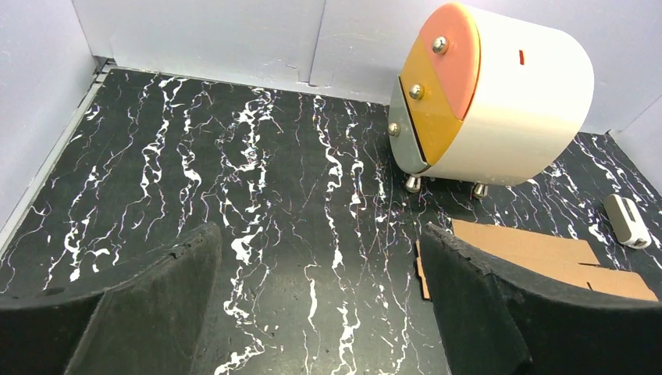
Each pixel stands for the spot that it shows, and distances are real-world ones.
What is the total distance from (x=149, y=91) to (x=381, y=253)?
1.560ft

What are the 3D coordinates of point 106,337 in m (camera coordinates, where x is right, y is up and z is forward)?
(-0.047, -0.031, 0.071)

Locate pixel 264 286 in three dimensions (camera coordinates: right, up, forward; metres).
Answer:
(-0.074, -0.116, 0.409)

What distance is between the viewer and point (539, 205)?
60.5 centimetres

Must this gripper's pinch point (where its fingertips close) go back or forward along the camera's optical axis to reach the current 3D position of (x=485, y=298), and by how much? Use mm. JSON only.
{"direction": "back", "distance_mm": 60}

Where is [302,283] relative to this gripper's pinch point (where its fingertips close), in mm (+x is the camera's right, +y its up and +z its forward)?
(-26, -98, 273)

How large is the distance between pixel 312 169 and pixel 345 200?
0.075 metres

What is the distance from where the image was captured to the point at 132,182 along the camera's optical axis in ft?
1.511

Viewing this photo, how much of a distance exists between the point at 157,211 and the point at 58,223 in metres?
0.110

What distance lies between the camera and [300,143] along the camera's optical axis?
57.7 cm

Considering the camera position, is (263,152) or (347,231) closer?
(347,231)

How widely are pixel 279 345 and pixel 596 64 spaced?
2.616 ft

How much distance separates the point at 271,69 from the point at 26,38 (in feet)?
1.172

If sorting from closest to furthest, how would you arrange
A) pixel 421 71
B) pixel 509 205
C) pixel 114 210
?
pixel 114 210 < pixel 421 71 < pixel 509 205

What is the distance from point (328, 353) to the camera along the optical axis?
377mm

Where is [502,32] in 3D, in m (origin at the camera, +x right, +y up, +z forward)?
(0.217, 0.194, 0.409)

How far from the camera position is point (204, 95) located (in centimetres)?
60.4

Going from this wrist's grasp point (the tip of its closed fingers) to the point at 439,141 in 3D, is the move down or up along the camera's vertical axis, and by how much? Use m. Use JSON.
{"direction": "up", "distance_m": 0.082}

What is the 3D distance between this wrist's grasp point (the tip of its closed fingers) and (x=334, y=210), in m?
0.353

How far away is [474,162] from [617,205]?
1.219 ft

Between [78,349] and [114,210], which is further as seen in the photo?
[114,210]

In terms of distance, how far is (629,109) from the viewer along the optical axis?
2.543 feet

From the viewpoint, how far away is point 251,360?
35.6 cm

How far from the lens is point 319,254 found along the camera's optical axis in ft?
1.485

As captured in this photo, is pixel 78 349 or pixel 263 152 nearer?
pixel 78 349

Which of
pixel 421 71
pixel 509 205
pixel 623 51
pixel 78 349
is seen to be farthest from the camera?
pixel 623 51

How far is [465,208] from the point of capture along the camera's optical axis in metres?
0.561
